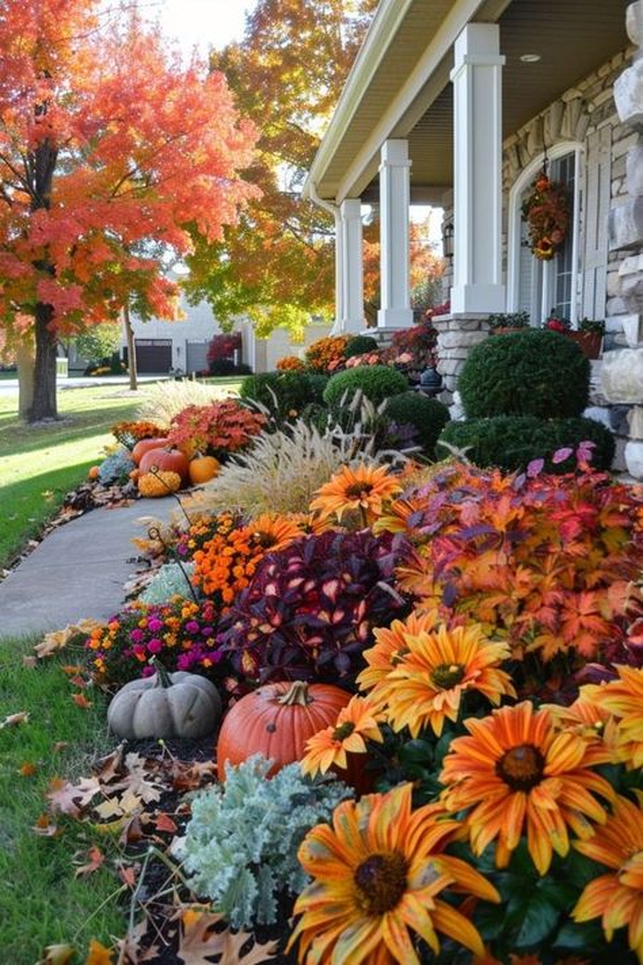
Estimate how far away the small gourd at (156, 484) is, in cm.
700.8
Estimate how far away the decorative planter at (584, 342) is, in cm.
841.4
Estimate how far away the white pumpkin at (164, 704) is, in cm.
292.0
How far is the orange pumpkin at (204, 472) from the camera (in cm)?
722.7
